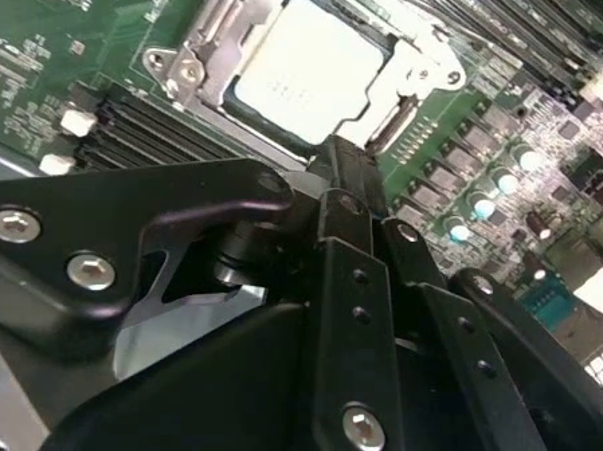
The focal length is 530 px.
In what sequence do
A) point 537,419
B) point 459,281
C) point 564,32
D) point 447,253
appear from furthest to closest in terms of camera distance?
point 447,253
point 564,32
point 459,281
point 537,419

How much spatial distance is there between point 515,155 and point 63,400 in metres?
0.19

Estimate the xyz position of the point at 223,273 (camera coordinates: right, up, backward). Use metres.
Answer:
(-0.016, -0.010, -0.109)

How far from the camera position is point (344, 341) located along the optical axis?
77mm

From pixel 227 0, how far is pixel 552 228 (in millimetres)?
169

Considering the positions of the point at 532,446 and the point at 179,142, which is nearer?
the point at 532,446

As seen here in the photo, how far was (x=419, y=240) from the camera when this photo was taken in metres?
0.13

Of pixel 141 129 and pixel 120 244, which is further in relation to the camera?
pixel 141 129

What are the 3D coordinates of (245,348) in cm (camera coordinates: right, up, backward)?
(-0.8, -1.7, -7.7)

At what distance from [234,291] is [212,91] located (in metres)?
0.10

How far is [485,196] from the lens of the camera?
0.22 m

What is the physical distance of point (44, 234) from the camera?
0.238 feet

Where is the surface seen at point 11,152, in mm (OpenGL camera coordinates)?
(-116, 29, -211)

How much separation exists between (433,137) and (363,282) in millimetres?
133

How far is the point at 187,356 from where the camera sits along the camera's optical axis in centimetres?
7.2

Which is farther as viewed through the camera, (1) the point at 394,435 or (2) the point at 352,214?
(2) the point at 352,214

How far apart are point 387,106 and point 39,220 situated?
0.483ft

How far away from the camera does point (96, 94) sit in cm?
18.4

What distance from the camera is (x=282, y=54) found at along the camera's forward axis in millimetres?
184

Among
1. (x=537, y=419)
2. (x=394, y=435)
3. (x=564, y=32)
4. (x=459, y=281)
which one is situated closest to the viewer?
(x=394, y=435)

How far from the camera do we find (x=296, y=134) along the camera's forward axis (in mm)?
201

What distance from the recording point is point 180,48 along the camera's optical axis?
189mm
